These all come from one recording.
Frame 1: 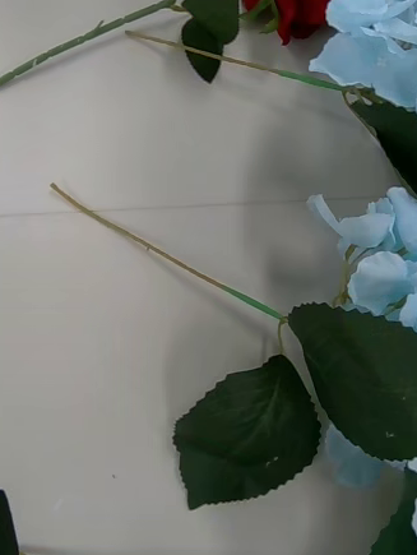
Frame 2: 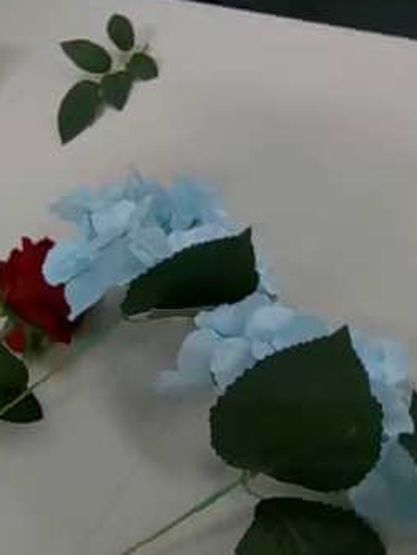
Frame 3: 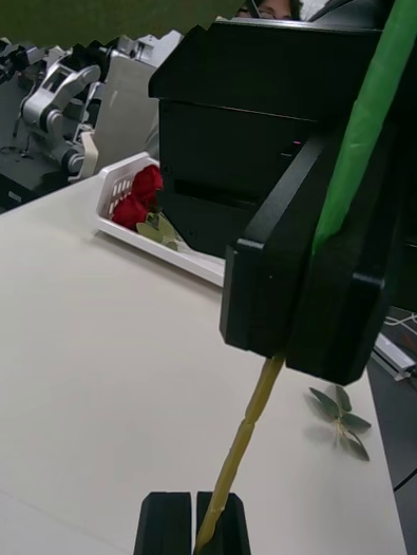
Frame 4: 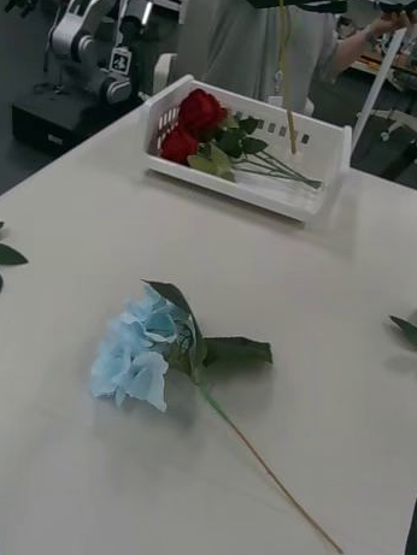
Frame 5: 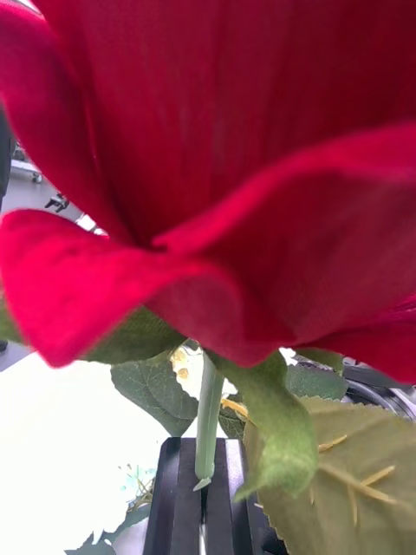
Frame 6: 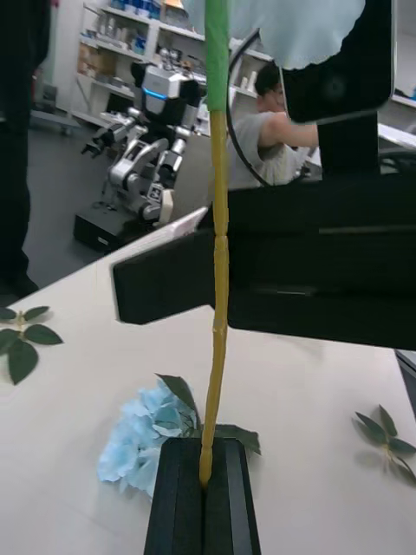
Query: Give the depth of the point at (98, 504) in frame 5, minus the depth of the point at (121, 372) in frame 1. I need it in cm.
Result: 11.7
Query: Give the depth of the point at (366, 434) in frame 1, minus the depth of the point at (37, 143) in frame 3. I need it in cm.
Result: -209.2
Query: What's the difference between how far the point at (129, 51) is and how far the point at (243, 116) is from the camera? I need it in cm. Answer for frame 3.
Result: 210.7
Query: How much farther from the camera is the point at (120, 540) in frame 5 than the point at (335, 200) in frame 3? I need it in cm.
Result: 36.5
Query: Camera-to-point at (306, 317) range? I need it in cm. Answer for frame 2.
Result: 35.9
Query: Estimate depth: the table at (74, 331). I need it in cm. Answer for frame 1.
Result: 35.1
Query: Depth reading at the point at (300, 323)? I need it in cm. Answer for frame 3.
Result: 6.1
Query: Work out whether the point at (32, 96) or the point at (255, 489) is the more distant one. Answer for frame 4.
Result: point at (32, 96)
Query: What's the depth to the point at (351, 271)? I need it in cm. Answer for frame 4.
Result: 76.1
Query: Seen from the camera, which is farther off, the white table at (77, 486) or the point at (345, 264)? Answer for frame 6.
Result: white table at (77, 486)
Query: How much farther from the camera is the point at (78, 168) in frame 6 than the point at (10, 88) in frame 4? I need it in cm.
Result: 104.2
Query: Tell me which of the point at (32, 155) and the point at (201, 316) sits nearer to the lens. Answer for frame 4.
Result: point at (201, 316)
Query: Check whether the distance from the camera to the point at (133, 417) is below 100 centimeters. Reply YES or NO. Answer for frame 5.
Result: YES
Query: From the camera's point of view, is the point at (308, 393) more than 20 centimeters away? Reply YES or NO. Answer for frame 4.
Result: YES
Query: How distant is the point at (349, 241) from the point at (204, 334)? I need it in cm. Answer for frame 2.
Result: 15.0
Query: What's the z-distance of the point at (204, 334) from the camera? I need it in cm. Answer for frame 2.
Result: 38.0
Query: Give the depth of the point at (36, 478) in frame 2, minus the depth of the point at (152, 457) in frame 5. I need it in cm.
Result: -7.7
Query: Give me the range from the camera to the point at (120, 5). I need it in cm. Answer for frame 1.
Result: 39.5
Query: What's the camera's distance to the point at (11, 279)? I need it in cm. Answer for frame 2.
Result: 50.7
